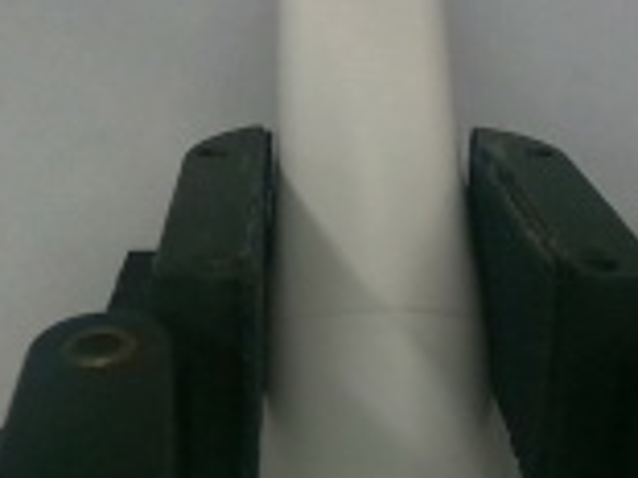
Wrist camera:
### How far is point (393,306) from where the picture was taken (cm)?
The z-distance from the camera to point (393,306) is 8.1 centimetres.

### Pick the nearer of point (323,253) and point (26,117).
Looking at point (323,253) and point (26,117), what sits nearer the lens is point (323,253).

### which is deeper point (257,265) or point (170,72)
Of point (257,265) and point (170,72), the camera is farther from point (170,72).

